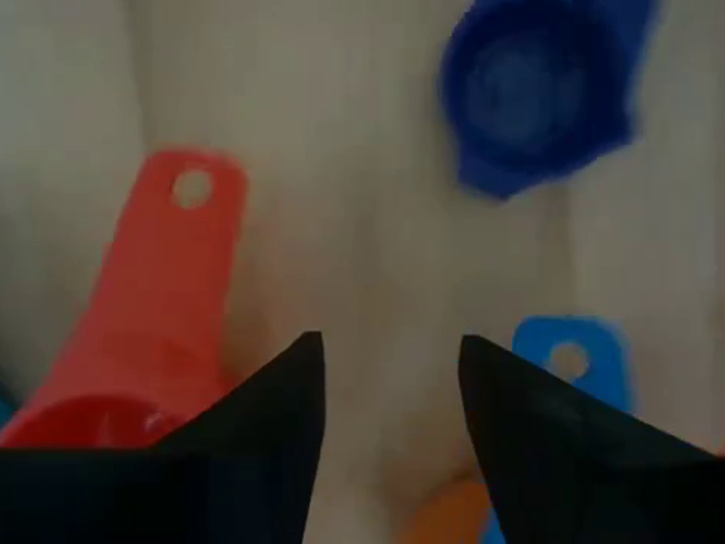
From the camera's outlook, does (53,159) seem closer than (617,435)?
No

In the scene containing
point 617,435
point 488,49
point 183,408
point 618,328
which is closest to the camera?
point 617,435

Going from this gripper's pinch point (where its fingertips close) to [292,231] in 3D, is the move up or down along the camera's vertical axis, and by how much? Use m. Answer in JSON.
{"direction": "up", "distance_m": 0.033}

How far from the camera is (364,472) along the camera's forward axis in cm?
17.6

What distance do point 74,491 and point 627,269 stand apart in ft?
0.559

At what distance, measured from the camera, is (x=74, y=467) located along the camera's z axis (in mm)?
34

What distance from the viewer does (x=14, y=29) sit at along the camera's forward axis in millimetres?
155

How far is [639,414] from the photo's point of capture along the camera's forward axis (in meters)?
0.172

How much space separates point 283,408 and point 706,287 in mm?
160

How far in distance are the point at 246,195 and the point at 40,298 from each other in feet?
0.268

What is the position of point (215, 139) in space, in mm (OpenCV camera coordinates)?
(-48, -43, 159)

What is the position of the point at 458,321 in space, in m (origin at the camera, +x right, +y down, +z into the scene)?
(0.033, 0.017, 0.167)

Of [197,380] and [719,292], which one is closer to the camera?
[197,380]

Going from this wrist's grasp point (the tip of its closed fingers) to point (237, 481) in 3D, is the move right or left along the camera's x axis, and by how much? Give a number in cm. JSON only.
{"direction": "left", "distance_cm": 2.1}

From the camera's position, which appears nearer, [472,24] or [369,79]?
[472,24]

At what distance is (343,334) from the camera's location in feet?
0.553

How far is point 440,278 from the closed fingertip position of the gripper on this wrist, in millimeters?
61

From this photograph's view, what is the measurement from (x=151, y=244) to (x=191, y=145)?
47mm

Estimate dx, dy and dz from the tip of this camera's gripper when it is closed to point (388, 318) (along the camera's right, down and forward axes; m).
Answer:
(0.000, -0.004, 0.058)

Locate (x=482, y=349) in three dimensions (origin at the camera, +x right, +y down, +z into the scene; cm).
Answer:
(2.4, 1.6, 9.8)

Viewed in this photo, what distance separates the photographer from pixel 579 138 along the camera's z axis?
144 mm

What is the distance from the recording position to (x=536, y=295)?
16.6 cm

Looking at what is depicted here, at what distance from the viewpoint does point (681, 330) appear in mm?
167

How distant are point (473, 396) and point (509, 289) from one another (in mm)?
75

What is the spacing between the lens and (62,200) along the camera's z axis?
163 millimetres

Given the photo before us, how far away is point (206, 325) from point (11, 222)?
0.296 feet

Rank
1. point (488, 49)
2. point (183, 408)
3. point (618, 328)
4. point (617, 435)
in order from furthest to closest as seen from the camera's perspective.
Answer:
point (618, 328) → point (488, 49) → point (183, 408) → point (617, 435)
